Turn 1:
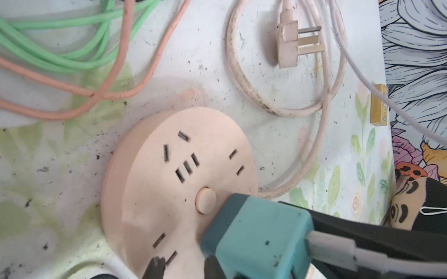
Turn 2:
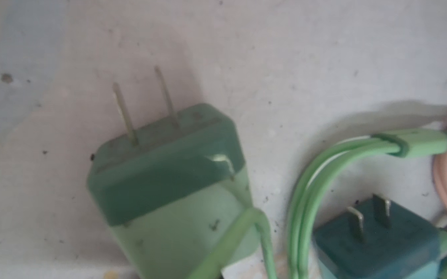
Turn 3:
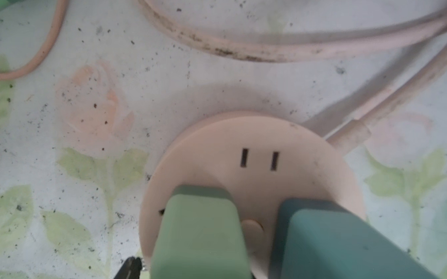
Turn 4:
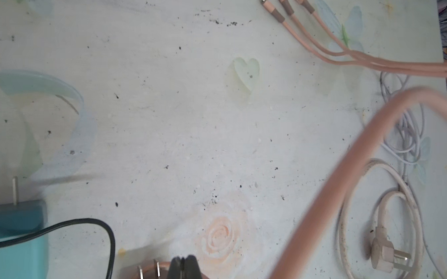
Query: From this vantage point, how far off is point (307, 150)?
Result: 11.2 inches
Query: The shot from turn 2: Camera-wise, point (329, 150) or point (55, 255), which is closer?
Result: point (55, 255)
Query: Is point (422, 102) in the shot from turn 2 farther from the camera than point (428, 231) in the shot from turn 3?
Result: no
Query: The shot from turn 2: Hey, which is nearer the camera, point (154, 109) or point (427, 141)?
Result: point (154, 109)
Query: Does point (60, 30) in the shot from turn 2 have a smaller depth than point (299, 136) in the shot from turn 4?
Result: yes
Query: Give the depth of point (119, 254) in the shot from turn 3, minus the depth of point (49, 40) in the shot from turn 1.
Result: 1.2 inches
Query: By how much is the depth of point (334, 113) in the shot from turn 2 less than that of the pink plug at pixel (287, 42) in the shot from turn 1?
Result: 3.9 inches
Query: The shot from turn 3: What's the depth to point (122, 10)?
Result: 4.3 inches
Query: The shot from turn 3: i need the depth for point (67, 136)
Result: 4.5 inches
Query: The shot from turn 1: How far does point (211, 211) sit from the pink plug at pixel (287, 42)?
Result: 5.8 inches
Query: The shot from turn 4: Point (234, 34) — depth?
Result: 9.3 inches
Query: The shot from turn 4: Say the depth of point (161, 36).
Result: 7.5 inches
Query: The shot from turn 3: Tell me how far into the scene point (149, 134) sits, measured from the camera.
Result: 4.7 inches
